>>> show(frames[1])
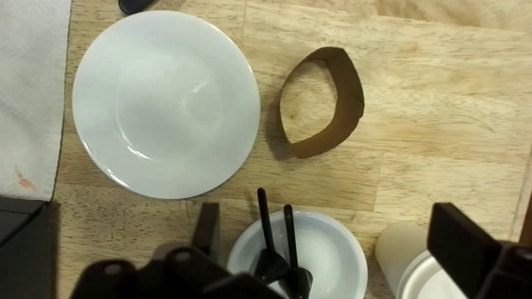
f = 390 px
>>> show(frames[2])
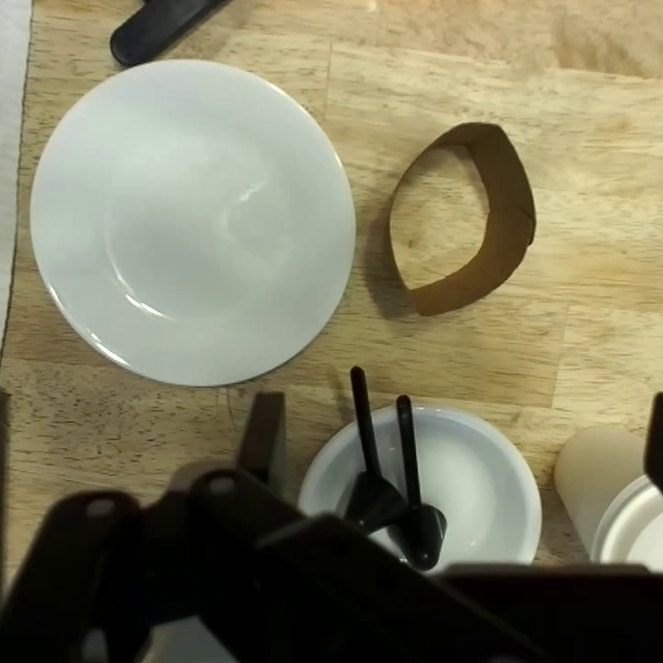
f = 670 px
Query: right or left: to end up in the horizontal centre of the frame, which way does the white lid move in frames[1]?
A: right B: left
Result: B
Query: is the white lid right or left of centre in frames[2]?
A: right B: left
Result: A
